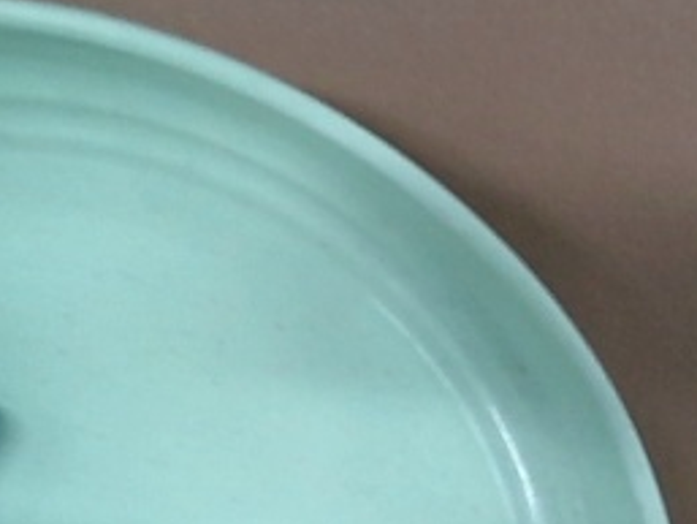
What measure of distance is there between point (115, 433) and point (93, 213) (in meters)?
0.04

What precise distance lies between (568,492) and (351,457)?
0.113 feet

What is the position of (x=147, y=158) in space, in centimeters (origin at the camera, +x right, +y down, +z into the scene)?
(-2.8, -1.4, 15.2)

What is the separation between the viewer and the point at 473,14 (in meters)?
0.15

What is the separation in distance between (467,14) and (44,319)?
0.252ft

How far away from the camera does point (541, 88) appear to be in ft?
0.50

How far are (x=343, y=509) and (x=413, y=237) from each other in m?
0.05

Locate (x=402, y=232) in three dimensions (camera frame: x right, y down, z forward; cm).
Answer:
(0.8, -0.4, 14.5)

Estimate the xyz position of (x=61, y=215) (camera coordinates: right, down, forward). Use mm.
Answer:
(-41, -6, 157)

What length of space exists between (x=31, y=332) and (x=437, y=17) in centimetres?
7.6

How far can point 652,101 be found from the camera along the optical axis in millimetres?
152

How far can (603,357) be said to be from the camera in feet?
0.53

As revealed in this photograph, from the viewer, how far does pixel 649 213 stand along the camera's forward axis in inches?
6.13

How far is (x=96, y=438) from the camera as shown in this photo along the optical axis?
167 mm

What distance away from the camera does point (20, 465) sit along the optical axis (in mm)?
169

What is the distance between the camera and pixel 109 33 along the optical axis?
12.9 centimetres

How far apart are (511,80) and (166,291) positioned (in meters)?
0.06

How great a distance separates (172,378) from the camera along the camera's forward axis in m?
0.16
